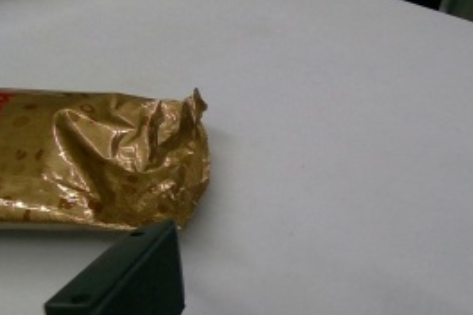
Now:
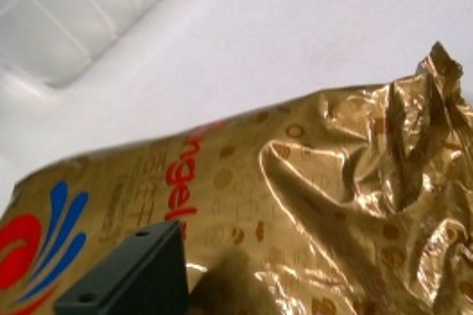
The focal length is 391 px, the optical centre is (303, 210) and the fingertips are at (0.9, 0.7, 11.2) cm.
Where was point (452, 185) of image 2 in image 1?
[180, 166]
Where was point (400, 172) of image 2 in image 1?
[151, 151]
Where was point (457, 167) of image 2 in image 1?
[188, 158]
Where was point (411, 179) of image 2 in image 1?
[157, 157]
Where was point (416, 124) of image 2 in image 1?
[169, 127]
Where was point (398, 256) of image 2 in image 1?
[131, 190]
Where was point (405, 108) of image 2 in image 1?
[165, 116]
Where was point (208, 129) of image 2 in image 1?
[19, 91]
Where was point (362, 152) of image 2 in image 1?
[129, 133]
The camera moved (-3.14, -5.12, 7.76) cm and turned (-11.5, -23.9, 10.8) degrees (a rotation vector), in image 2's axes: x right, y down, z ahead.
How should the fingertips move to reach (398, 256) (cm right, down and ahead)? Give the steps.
Same point in image 1: (131, 190)
Lens distortion: small
With the camera's turn undone = (131, 190) rotated by (11.5, 23.9, -10.8) degrees = (294, 130)
Disparity in y = 130 - 256 = -126 px
Pixels from centre = 130 - 210 = -80 px
Depth = (focal length * move down - pixels from centre * move ahead) / disparity = (391 * (-5.12) - (-80) * 7.76) / (-126) = (-2001.92 - (-620.8)) / (-126) = -1381.12 / (-126) = 11.0 cm
Right of the camera = (x - centre x) * depth / focal length = (398 - 303) * 11.0 / 391 = 2.7 cm
Down from the camera = (y - centre y) * depth / focal length = (256 - 210) * 11.0 / 391 = 1.3 cm
From the fingertips = (right, down, depth) - fingertips = (2.7, 1.3, 11.0) - (0.9, 0.7, 11.2) = (1.8, 0.6, -0.2) cm
Between the fingers? yes
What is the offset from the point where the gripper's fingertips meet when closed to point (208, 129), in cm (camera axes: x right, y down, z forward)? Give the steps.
Same point in image 1: (19, 91)
Lens distortion: small
With the camera's turn undone = (19, 91) rotated by (11.5, 23.9, -10.8) degrees = (188, 67)
Disparity in y = 67 - 129 = -62 px
Pixels from centre = 67 - 210 = -143 px
Depth = (focal length * move down - pixels from centre * move ahead) / disparity = (391 * (-5.12) - (-143) * 7.76) / (-62) = (-2001.92 - (-1109.68)) / (-62) = -892.24 / (-62) = 14.4 cm
Right of the camera = (x - centre x) * depth / focal length = (208 - 303) * 14.4 / 391 = -3.5 cm
Down from the camera = (y - centre y) * depth / focal length = (129 - 210) * 14.4 / 391 = -3.0 cm
From the fingertips = (right, down, depth) - fingertips = (-3.5, -3.0, 14.4) - (0.9, 0.7, 11.2) = (-4.4, -3.7, 3.2) cm
Between the fingers? no
